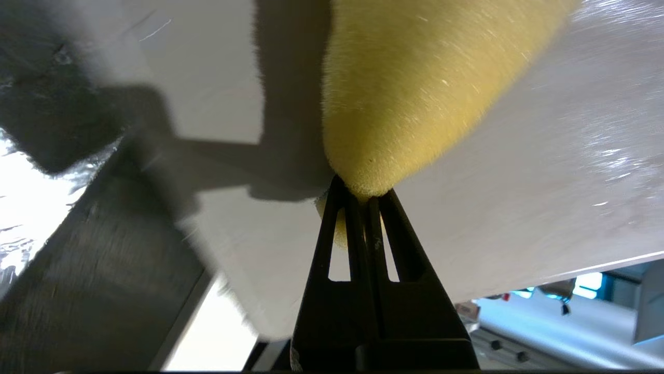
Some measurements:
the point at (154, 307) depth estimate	28.2 cm.
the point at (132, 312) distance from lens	28.8 cm.
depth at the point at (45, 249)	35.4 cm.
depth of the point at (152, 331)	27.3 cm.
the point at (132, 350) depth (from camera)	27.4 cm.
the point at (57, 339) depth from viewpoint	31.0 cm.
